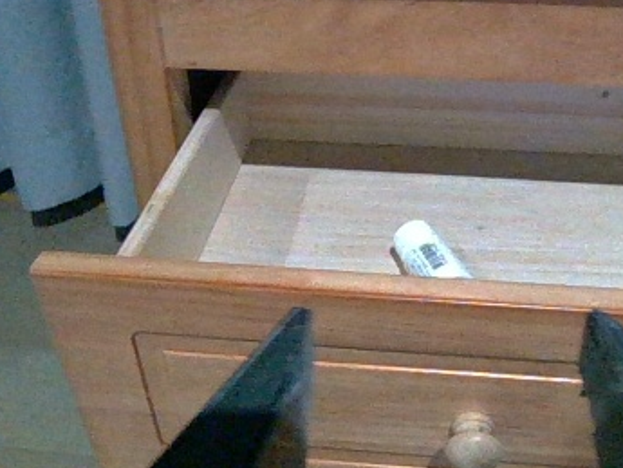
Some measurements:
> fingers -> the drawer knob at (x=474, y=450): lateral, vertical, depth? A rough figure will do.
Right by 1 inch / down by 7 inches / forward by 5 inches.
